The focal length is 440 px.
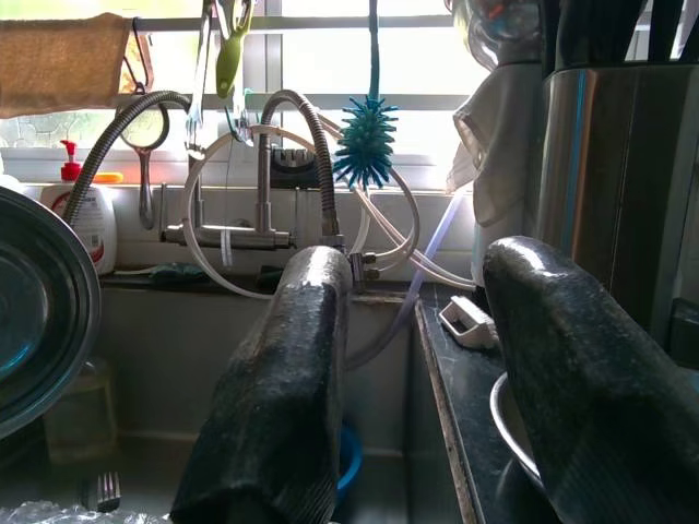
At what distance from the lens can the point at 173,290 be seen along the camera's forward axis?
574 millimetres

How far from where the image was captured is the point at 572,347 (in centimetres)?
6.1

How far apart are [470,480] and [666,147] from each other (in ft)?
0.93

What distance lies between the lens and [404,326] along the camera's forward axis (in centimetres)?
53.7

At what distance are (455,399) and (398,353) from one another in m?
0.26

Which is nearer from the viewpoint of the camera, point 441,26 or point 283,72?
point 441,26

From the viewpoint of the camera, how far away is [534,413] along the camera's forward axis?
0.07m

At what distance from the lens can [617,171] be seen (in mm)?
325

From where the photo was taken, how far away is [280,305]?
0.227 feet

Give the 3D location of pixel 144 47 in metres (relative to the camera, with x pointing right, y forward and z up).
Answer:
(-0.283, 0.616, 0.295)

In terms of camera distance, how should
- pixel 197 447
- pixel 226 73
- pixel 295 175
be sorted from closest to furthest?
pixel 197 447, pixel 226 73, pixel 295 175

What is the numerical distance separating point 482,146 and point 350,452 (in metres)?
0.38

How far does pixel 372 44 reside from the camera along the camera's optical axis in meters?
0.45

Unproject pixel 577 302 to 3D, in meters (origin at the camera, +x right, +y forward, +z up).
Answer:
(0.036, 0.066, -0.008)

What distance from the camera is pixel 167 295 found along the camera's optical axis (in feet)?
1.89

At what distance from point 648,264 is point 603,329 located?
335 millimetres

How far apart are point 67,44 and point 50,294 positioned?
20.03 inches

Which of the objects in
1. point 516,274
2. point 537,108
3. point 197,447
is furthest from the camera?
point 537,108

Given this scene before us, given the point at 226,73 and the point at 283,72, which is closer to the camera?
the point at 226,73

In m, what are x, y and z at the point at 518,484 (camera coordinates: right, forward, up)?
(0.088, 0.211, -0.115)

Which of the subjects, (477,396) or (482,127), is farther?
(482,127)

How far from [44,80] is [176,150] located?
0.21m

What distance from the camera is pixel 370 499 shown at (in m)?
0.49
